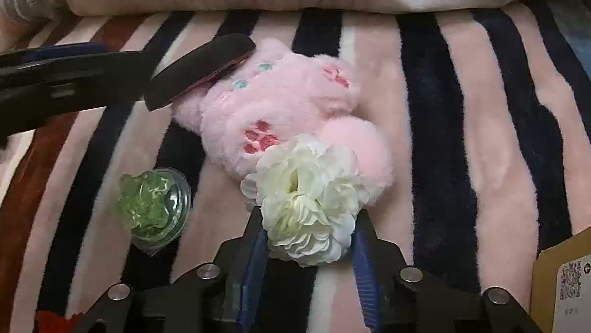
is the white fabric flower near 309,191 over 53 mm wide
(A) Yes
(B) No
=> B
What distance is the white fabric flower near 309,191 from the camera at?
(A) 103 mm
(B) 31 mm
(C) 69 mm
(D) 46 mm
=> A
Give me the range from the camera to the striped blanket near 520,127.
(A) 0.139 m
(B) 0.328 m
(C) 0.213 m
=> A
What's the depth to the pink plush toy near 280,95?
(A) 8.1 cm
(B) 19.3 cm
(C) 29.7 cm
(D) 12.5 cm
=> D
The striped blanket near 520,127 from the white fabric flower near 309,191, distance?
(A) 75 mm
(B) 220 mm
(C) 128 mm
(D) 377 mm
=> C
